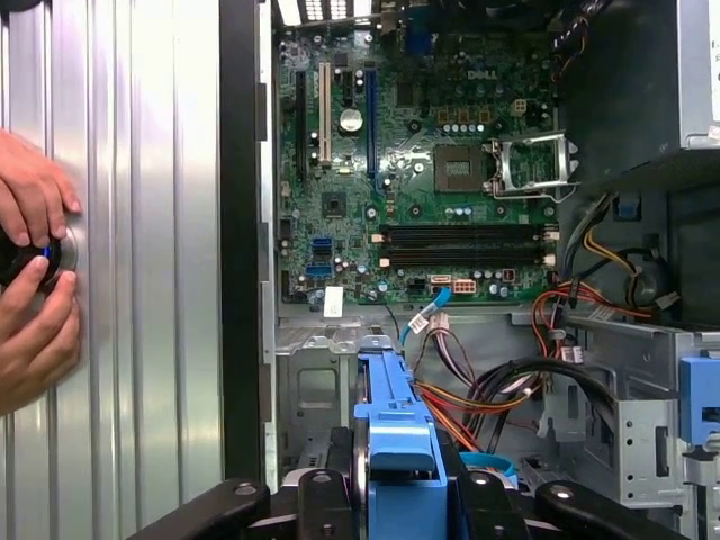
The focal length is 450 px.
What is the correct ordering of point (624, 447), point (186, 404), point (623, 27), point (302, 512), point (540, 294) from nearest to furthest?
1. point (302, 512)
2. point (624, 447)
3. point (623, 27)
4. point (540, 294)
5. point (186, 404)

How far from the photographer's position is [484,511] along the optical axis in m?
0.092

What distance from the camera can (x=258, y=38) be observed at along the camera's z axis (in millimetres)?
237

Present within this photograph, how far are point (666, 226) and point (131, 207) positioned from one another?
49.0 centimetres

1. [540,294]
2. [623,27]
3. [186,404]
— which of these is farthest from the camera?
[186,404]

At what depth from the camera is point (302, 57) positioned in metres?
0.390

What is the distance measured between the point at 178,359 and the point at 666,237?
45.9 centimetres

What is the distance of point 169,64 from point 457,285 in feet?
1.082

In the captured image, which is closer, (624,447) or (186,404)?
(624,447)

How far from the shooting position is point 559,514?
9.8cm

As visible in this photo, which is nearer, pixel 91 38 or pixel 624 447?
pixel 624 447

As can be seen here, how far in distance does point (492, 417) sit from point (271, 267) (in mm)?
268

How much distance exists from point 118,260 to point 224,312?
9.16 inches

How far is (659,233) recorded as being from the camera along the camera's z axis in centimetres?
40.1

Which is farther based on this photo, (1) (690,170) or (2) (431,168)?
(2) (431,168)

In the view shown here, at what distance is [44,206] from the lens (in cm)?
37.0

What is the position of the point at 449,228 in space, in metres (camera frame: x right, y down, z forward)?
(0.077, -0.041, 0.386)

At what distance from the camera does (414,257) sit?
38.6cm

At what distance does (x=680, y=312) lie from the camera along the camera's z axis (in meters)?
0.384

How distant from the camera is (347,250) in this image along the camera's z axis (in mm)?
389

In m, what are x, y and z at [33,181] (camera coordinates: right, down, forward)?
(-0.270, -0.078, 0.364)

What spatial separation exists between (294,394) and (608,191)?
32.4cm

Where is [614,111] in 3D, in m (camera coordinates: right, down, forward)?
(0.182, -0.117, 0.315)
